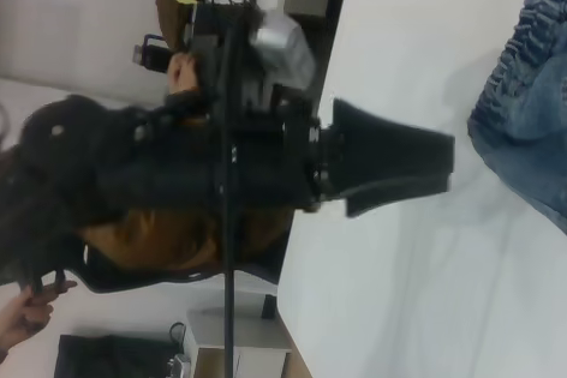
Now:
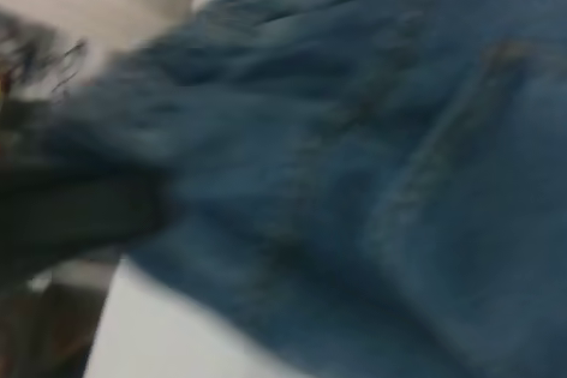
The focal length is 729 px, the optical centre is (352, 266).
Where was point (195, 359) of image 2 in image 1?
[379, 230]
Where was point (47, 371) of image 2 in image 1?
[253, 254]
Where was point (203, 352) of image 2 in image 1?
[386, 223]
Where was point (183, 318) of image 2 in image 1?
hidden
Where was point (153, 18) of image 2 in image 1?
out of view
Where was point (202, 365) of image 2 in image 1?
[385, 235]
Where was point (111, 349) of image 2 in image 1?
[307, 226]
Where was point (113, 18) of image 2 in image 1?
out of view
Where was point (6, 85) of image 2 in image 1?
out of view
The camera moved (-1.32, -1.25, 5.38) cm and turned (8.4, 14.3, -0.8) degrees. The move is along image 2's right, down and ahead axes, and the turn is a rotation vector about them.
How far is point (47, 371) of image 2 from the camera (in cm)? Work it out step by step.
Same point in image 1: (253, 254)
Lens distortion: small
Corrected for the turn = (253, 254) rotated by (-8.4, -14.3, 0.8) degrees = (54, 362)
Shift in y = 362 - 371 = -9 px, too small to triangulate
Estimated depth ~ 188.5 cm
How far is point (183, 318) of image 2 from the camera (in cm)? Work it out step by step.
Same point in image 1: hidden, so can't triangulate
Estimated depth ~ 63.3 cm
